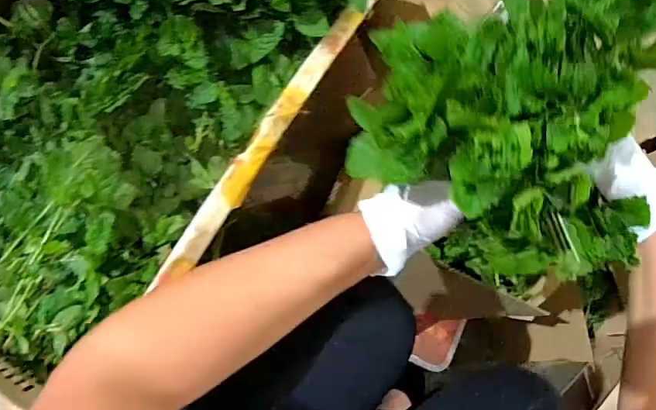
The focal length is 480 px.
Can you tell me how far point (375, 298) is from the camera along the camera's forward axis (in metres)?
0.355

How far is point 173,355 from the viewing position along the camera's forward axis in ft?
0.817

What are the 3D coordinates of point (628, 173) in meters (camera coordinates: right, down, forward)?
(0.211, -0.023, 0.284)

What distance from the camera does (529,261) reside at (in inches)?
13.48

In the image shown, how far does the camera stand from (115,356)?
0.774 feet

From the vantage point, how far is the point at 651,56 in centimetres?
23.1

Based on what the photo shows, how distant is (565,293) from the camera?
0.655m

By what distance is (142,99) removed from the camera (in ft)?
1.706

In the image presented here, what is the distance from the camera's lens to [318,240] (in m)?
0.300

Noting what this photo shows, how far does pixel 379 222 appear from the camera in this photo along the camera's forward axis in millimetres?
309

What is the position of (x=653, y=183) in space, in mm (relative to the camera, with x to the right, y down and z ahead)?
(235, -17, 285)
